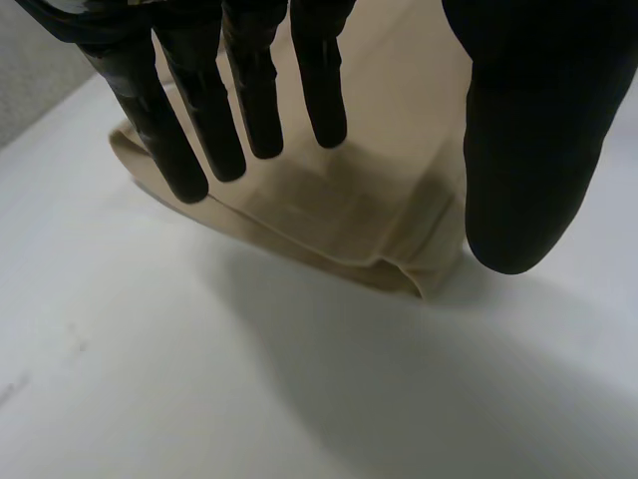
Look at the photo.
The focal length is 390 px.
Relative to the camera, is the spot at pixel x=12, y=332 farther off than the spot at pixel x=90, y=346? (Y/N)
Y

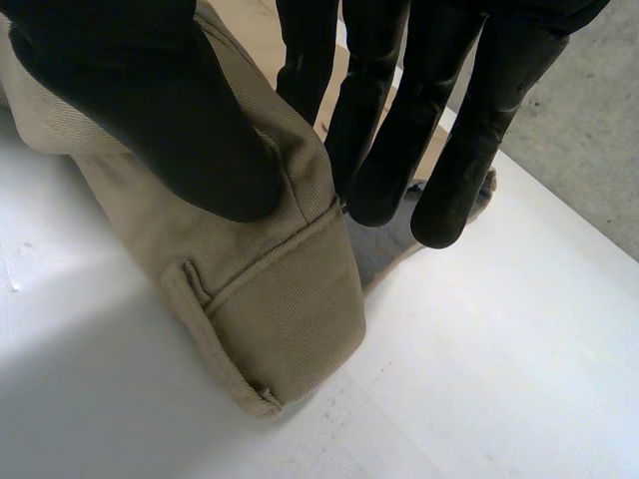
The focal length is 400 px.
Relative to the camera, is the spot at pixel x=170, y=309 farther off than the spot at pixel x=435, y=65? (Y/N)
Y

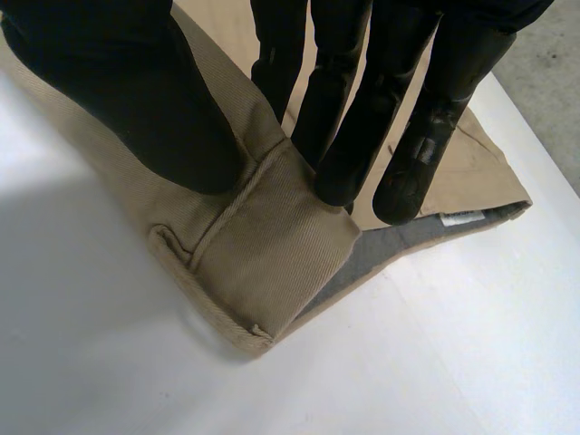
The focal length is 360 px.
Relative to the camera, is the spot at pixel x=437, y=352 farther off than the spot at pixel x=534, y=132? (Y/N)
N

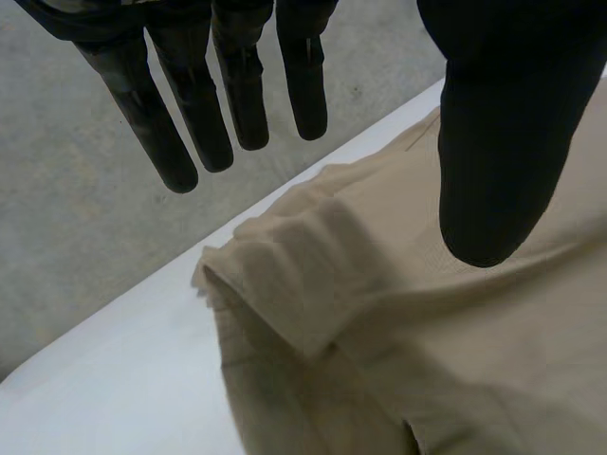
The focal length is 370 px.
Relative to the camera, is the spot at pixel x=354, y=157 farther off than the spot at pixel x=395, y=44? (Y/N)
N

